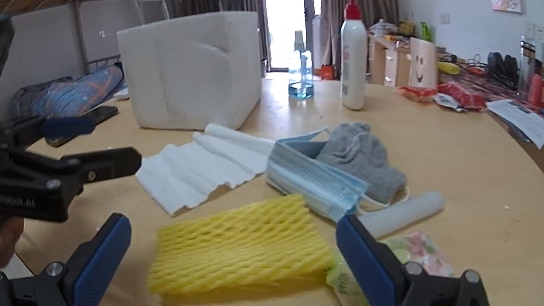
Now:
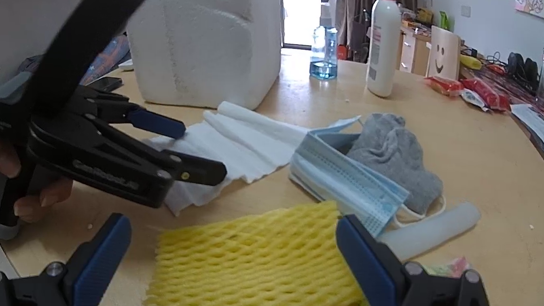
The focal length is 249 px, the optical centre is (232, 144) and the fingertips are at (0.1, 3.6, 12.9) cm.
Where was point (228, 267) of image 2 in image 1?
[214, 248]
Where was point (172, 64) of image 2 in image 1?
[164, 92]
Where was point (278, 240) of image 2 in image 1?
[253, 226]
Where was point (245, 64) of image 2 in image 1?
[226, 90]
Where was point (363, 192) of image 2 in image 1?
[326, 186]
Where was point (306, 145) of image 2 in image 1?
[276, 152]
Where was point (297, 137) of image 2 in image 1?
[274, 149]
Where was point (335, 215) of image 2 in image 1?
[300, 204]
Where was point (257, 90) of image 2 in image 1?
[239, 112]
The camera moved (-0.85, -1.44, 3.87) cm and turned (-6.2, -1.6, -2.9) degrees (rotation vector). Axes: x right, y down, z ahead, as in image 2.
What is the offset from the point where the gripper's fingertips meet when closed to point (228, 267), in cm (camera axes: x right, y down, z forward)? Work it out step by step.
Match in image 1: (214, 248)
Lens distortion: too large to triangulate
Depth by eye ~ 11.8 cm
Right of the camera ~ -0.2 cm
Down from the camera ~ 6.4 cm
From the fingertips = (right, down, depth) - fingertips = (-0.2, 6.4, 11.8) - (0.1, 3.6, 12.9) = (-0.3, 2.8, -1.1) cm
Between the fingers? no
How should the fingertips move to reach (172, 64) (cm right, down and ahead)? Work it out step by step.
Match in image 1: (164, 92)
Lens distortion: small
With the camera's turn undone = (164, 92) rotated by (6.2, 1.6, 2.9) degrees = (173, 60)
Disparity in y = 60 - 64 = -4 px, too small to triangulate
Depth by eye ~ 29.1 cm
Right of the camera ~ -7.4 cm
Down from the camera ~ -10.0 cm
From the fingertips = (right, down, depth) - fingertips = (-7.4, -10.0, 29.1) - (0.1, 3.6, 12.9) = (-7.5, -13.6, 16.2) cm
Between the fingers? no
